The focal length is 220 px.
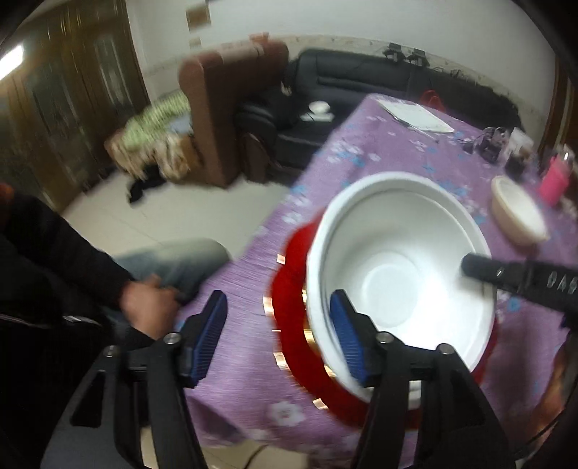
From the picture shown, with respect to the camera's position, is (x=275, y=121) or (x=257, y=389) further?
(x=275, y=121)

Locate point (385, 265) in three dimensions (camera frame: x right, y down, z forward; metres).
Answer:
(0.081, 0.021, 0.154)

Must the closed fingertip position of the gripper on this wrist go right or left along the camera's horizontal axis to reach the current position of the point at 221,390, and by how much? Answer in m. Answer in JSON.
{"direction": "left", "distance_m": 0.044}

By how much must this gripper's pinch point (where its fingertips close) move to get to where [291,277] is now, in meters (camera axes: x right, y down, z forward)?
(0.010, -0.006, 0.025)

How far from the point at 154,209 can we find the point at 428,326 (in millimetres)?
1690

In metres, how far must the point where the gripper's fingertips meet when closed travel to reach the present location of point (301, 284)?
0.03

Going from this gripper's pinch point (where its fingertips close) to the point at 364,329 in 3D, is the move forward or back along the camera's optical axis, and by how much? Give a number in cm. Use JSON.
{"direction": "back", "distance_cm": 5.2}

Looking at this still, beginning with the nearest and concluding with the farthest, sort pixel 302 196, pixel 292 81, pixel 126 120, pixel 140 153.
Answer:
pixel 302 196 < pixel 292 81 < pixel 140 153 < pixel 126 120

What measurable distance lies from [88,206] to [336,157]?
7.960ft

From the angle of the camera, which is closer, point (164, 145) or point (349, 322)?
point (349, 322)

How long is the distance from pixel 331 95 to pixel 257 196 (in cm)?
86.3

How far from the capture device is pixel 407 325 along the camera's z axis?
134 millimetres

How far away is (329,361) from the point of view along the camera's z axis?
8.4 cm

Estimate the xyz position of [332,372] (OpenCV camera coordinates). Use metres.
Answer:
(0.024, 0.059, 0.082)

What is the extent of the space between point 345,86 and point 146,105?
2595 mm

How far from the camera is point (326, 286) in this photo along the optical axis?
4.84 inches

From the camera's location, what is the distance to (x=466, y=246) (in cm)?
12.3

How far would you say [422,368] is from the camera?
5.9cm

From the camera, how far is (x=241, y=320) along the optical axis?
17.6cm

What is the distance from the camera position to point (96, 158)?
1907 millimetres

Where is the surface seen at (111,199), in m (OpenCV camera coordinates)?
(-1.558, -0.352, 1.639)

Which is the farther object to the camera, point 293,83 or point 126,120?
point 126,120

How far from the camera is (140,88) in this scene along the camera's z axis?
2031mm

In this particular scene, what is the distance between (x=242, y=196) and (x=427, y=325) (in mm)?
1378

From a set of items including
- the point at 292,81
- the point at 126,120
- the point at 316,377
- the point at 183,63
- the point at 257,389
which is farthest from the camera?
the point at 126,120

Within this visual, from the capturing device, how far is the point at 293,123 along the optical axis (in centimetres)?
119.1

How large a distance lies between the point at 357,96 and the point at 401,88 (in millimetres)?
317
